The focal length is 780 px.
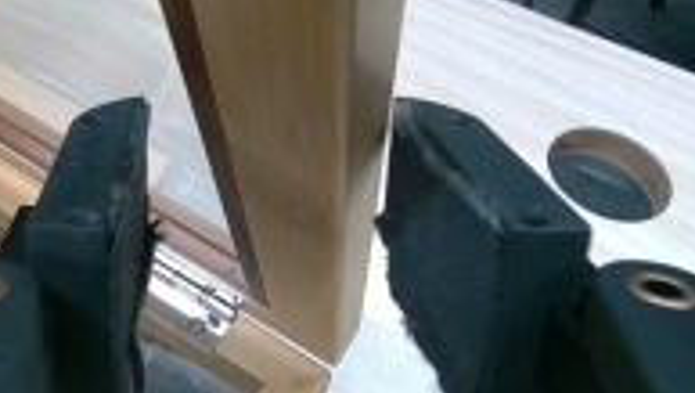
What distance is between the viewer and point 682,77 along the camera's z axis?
15.79 inches

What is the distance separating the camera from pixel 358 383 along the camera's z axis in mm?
279

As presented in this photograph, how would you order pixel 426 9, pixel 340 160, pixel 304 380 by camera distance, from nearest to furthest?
pixel 340 160, pixel 304 380, pixel 426 9

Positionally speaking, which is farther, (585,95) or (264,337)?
(585,95)

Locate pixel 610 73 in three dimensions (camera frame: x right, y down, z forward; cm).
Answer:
(12.2, -5.9, 39.5)

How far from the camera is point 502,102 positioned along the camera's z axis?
0.372 meters

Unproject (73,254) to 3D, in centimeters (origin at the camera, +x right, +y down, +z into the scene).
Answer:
(-2.4, 0.5, 6.8)

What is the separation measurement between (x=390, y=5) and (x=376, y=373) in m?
0.219

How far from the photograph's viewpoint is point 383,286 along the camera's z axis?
0.303 meters

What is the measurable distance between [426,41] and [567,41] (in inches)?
2.76

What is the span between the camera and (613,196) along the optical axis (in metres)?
0.355

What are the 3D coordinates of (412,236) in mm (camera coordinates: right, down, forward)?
(7, 4, 95)

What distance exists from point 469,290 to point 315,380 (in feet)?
0.398

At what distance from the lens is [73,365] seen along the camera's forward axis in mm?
70

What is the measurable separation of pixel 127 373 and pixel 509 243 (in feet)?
0.125

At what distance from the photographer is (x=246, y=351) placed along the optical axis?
197 millimetres

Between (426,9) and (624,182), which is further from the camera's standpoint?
(426,9)

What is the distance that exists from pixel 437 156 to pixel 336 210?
0.018m

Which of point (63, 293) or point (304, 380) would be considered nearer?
point (63, 293)

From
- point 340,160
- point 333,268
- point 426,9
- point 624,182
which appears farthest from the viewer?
point 426,9

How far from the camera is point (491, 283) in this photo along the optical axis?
0.256ft

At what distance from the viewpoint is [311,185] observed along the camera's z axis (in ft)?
0.324

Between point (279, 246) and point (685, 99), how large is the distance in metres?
0.312
